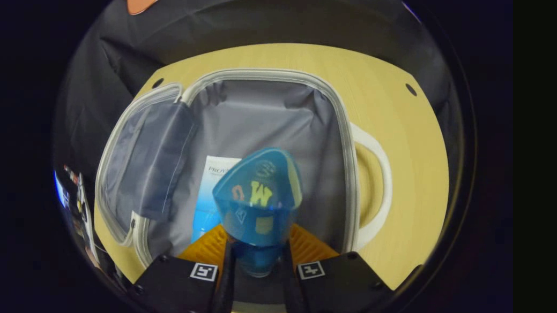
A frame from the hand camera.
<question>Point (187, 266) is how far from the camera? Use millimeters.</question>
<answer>62 mm or so.</answer>
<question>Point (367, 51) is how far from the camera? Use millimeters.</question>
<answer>447 mm or so.</answer>
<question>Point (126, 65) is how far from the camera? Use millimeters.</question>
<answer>292 mm or so.</answer>
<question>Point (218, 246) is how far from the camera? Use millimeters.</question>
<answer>92 mm or so.</answer>
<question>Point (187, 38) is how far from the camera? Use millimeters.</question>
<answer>338 mm or so.</answer>
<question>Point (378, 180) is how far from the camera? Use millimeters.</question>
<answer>243 mm or so.</answer>
